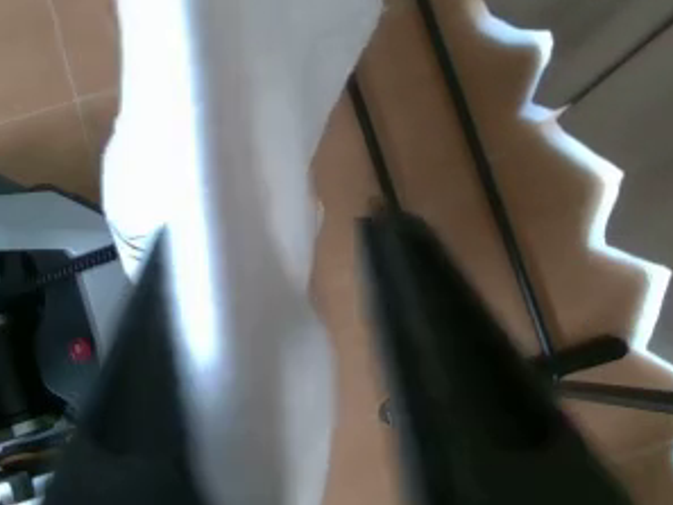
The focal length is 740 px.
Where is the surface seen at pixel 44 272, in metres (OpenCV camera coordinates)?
(-0.380, 0.027, 0.910)

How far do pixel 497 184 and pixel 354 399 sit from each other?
0.414 m

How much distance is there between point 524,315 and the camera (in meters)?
1.202

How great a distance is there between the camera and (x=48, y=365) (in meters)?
0.920

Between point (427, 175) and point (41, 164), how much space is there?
0.613 meters

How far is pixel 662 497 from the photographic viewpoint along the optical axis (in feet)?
3.885

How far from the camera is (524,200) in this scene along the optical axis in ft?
3.999

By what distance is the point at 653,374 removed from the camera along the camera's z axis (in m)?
1.219

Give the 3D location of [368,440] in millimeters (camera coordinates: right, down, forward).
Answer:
(47, 294, 1155)

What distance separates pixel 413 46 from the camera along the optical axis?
48.03 inches

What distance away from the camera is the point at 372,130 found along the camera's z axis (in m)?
1.198

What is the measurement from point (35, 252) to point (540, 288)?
774 millimetres

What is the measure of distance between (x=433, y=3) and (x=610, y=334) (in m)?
0.604

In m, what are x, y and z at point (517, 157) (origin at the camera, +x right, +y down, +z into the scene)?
(0.288, -0.153, 1.223)

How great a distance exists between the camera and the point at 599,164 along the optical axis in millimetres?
1248

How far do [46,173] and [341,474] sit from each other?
2.169 feet

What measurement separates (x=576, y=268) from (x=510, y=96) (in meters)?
0.297

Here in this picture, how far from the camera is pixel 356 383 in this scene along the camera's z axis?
1.172 metres
